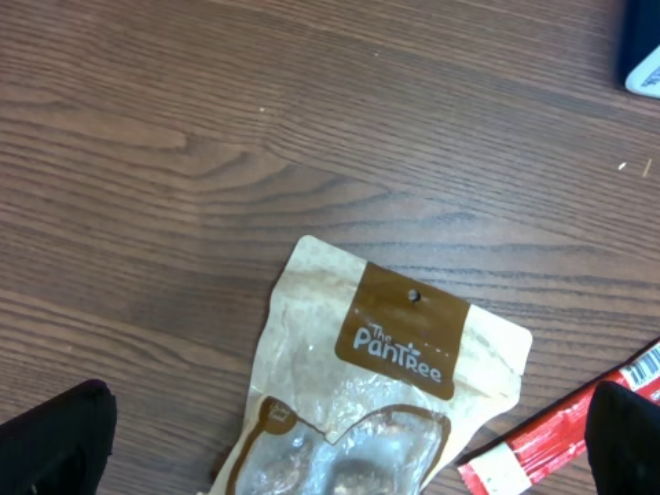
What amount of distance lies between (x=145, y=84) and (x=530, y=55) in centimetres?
25.3

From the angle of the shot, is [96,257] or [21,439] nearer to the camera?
[21,439]

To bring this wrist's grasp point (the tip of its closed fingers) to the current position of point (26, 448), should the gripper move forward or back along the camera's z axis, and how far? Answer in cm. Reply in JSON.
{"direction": "back", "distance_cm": 2.6}

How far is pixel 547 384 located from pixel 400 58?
0.229 metres

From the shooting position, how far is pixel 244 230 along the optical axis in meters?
0.282

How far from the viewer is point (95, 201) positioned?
284mm

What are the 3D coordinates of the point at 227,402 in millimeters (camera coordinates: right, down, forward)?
(-62, 94, 274)

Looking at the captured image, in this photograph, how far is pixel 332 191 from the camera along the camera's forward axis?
0.284 meters

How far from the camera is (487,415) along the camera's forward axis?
257 mm

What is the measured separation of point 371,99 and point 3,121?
23.5 centimetres

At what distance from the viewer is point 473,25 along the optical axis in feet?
0.962

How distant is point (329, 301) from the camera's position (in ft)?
0.842

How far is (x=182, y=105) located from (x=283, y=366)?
17.6cm

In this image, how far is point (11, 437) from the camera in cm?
6.8

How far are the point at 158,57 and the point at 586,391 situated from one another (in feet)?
1.131

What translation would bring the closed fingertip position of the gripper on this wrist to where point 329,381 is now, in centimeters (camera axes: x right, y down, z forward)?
(-0.3, 4.0, 15.2)

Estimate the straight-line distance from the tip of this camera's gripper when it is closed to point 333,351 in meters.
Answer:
0.153

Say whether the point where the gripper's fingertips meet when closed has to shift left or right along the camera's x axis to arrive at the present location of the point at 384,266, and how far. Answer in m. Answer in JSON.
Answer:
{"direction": "right", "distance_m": 0.032}

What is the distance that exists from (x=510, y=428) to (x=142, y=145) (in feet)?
0.955

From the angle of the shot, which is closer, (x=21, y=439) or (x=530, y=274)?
(x=21, y=439)

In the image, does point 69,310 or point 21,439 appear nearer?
point 21,439

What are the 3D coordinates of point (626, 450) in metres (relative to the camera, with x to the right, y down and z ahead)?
(0.051, 0.035, 0.074)

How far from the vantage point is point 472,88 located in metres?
0.289

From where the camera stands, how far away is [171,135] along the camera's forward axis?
11.32 inches

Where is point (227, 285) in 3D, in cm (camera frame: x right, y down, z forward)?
(-6.3, 2.3, 28.0)
